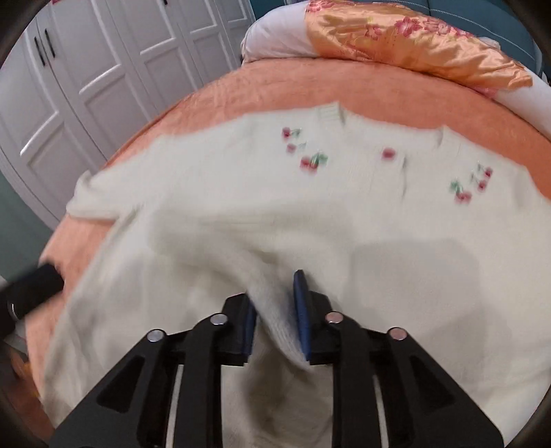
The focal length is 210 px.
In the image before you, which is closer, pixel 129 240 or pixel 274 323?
pixel 274 323

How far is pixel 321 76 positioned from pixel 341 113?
0.827 feet

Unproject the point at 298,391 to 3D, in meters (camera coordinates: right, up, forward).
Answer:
(0.012, -0.089, 0.089)

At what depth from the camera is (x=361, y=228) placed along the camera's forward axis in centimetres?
13.8

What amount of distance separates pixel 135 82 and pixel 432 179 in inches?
50.48

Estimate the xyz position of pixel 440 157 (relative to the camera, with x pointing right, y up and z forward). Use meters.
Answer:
(0.168, 0.070, 0.162)

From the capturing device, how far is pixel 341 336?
68mm

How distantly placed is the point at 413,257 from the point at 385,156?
10.6 cm

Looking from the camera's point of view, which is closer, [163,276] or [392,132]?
[163,276]

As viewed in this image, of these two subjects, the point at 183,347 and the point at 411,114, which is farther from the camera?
the point at 411,114

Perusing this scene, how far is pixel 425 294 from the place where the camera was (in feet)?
0.333

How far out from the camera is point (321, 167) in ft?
0.608

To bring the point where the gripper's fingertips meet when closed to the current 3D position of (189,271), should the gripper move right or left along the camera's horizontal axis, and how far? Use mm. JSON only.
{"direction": "left", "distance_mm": 66}

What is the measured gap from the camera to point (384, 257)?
0.122 meters

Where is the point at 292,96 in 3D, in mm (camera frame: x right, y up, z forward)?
(30, 230, 328)

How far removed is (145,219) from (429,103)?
45.5 centimetres

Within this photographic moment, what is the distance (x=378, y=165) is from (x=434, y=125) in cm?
15.3

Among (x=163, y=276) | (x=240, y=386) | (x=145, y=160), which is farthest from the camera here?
(x=145, y=160)

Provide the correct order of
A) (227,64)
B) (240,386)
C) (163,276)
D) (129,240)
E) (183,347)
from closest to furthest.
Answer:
(183,347) < (240,386) < (163,276) < (129,240) < (227,64)

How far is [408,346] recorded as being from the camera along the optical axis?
57mm

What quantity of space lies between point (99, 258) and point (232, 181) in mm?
175

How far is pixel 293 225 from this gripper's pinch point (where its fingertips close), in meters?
0.044

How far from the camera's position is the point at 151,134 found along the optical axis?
37.6 cm

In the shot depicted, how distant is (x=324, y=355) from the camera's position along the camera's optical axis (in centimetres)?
6.5

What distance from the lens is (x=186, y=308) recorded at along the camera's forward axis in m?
0.131

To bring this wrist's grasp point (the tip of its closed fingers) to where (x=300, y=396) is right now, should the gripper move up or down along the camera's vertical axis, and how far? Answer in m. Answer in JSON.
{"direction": "down", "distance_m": 0.055}

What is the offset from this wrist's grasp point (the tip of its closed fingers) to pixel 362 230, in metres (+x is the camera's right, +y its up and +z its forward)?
(0.057, 0.034, 0.008)
